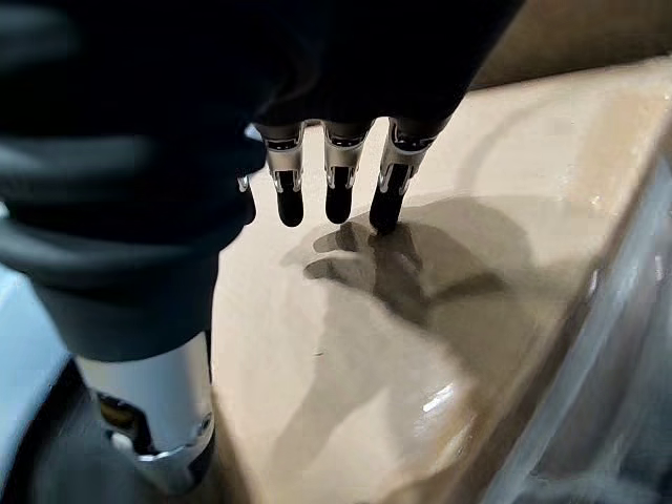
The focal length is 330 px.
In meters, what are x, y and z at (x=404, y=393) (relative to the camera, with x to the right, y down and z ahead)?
(0.028, 0.041, 0.110)

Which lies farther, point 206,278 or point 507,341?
point 507,341

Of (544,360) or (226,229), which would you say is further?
(544,360)

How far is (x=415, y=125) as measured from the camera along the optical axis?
100mm

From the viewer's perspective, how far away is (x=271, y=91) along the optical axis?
0.064m

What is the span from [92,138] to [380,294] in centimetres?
10.9

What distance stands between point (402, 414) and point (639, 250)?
88mm

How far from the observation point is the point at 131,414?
68 millimetres

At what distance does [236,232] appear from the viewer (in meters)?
0.066

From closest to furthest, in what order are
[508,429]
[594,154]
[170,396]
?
[170,396] < [508,429] < [594,154]

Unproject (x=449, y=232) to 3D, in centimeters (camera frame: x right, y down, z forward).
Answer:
(5.2, -1.5, 13.5)

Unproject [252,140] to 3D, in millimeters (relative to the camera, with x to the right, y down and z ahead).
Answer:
(-13, -25, 63)

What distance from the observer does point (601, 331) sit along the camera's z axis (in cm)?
9.7

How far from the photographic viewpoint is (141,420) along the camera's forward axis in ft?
0.228

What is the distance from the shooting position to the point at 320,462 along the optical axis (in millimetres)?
110

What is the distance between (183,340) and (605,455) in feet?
0.342

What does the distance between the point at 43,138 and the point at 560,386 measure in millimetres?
126

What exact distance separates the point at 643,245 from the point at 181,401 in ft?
0.449

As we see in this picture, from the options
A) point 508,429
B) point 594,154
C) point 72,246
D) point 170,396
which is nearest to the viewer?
point 72,246

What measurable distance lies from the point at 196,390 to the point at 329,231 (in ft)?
0.361

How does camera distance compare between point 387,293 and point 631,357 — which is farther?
point 387,293

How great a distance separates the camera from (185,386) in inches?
2.83

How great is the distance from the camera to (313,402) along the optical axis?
122 millimetres
